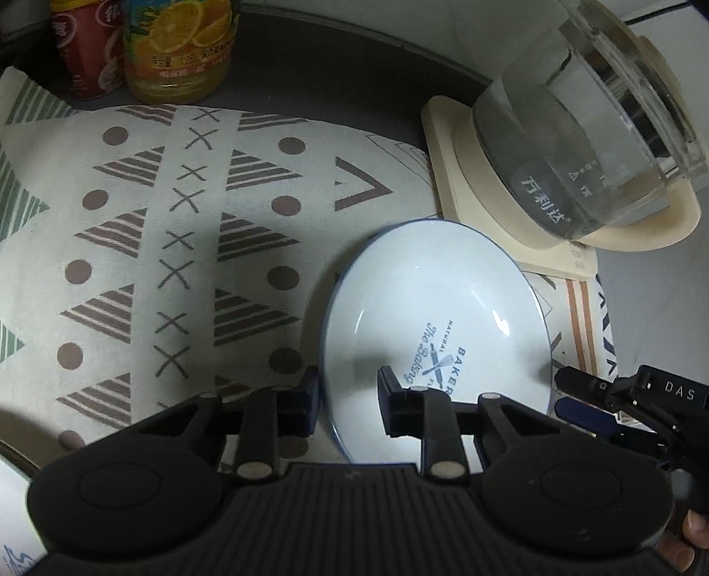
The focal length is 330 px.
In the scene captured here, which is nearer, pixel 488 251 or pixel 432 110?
pixel 488 251

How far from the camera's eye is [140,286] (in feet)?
0.479

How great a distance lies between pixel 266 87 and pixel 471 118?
154 mm

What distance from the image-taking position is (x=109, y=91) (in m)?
0.156

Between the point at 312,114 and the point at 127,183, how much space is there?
0.441 ft

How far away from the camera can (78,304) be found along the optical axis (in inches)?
5.09

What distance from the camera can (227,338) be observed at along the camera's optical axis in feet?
0.522

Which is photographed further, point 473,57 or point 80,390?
point 473,57

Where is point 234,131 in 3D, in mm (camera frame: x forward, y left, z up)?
(186, 76, 107)

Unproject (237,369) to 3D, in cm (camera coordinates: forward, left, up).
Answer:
(15.7, 5.7, -3.7)

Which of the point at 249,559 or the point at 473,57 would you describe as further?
the point at 473,57

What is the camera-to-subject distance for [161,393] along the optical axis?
0.138 meters

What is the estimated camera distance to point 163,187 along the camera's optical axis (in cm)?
16.2

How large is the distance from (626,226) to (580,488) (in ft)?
0.976

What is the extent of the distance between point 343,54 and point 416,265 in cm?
18.5

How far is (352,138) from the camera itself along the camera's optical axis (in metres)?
0.218

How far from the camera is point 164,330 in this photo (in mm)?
147
